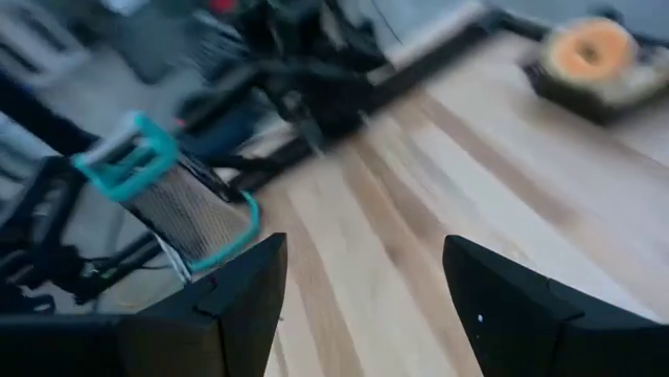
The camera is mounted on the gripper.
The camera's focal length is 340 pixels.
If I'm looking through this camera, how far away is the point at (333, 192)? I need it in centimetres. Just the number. 57.4
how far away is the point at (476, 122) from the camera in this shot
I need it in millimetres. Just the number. 528
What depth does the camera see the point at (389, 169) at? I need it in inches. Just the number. 21.6
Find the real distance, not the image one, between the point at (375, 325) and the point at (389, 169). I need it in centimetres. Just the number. 24.7
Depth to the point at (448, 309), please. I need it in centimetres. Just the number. 37.5
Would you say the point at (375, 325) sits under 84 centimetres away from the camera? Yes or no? Yes
